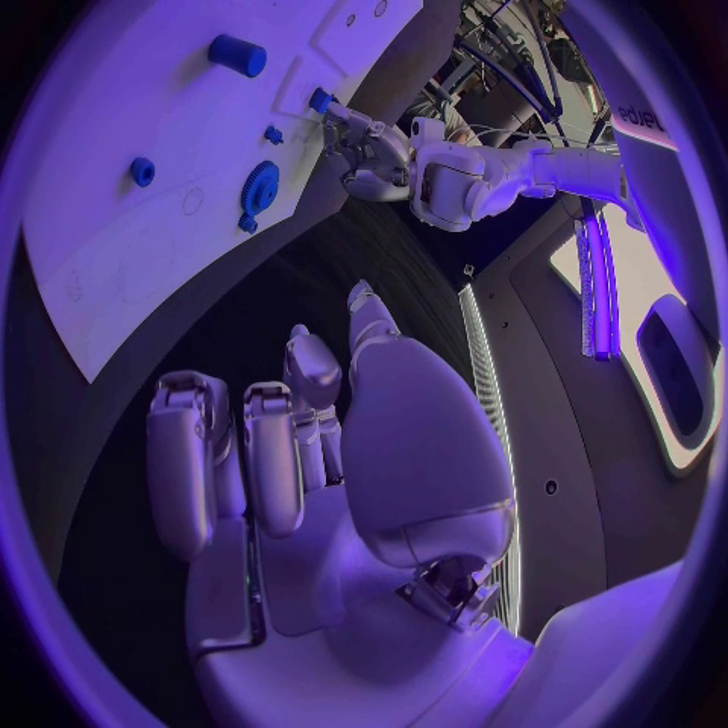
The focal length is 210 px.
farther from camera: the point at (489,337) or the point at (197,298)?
The point at (489,337)
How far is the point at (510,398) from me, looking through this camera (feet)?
4.8 ft
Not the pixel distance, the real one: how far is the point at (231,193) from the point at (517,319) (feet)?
7.9 ft
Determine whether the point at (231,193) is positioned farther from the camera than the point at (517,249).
No
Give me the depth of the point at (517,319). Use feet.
5.7 ft
